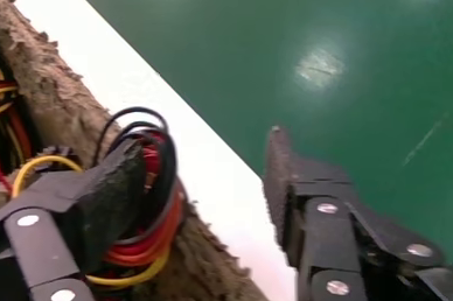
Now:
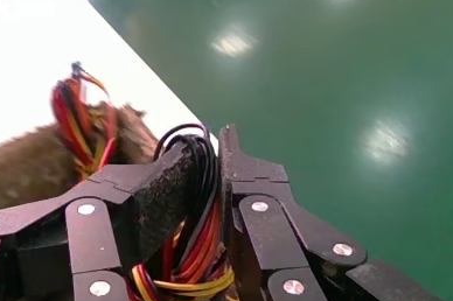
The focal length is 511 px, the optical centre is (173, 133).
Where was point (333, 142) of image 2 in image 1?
[265, 63]
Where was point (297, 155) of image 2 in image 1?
[229, 77]
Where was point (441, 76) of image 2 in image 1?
out of view
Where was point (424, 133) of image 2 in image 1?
[353, 52]
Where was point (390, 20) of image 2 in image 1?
out of view
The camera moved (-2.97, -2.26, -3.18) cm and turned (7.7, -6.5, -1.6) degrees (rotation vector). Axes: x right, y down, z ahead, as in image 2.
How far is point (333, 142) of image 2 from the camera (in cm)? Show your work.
Match in image 1: (265, 63)
Lens distortion: small
Corrected for the turn = (265, 63) rotated by (-7.7, 6.5, 1.6) degrees = (326, 135)
Shift in x = 326 - 333 = -7 px, too small to triangulate
Depth ≈ 148.9 cm
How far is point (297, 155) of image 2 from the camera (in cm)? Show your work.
Match in image 1: (229, 77)
Lens distortion: small
Corrected for the turn = (229, 77) rotated by (-7.7, 6.5, 1.6) degrees = (289, 148)
Shift in x = 289 - 297 = -8 px, too small to triangulate
Depth ≈ 147.1 cm
